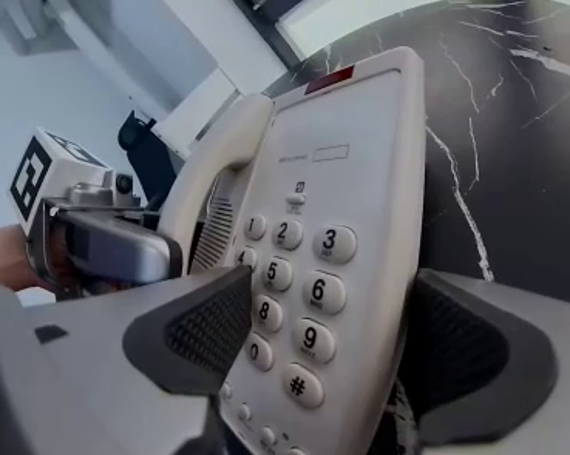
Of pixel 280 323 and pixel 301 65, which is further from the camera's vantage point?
pixel 301 65

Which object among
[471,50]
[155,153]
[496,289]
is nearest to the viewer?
[496,289]

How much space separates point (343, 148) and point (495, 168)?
0.286ft

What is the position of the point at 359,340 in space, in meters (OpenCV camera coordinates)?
(0.022, 0.037, 0.073)

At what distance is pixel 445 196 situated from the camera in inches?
4.24

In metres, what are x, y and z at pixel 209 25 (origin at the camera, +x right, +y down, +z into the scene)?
(-0.335, -0.740, 0.679)

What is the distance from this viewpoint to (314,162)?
10.0 cm

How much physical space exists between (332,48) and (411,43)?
9.84 inches

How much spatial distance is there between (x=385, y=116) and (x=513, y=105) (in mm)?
107

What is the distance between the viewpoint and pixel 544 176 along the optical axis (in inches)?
2.73

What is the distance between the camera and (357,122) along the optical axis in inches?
3.44

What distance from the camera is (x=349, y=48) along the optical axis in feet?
1.049

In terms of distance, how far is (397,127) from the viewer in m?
0.075

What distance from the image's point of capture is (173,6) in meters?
0.588

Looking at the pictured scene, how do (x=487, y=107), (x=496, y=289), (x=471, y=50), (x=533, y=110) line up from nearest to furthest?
(x=496, y=289) → (x=533, y=110) → (x=487, y=107) → (x=471, y=50)

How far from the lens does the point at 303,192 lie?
0.101 meters

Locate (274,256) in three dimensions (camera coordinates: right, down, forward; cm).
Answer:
(-0.5, 1.3, 10.7)

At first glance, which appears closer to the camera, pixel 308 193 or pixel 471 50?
pixel 308 193

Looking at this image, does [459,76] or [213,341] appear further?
[459,76]

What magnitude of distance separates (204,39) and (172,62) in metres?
0.407

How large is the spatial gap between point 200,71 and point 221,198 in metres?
1.067

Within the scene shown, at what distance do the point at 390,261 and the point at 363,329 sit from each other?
0.023 metres

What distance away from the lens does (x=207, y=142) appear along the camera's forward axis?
4.81 inches
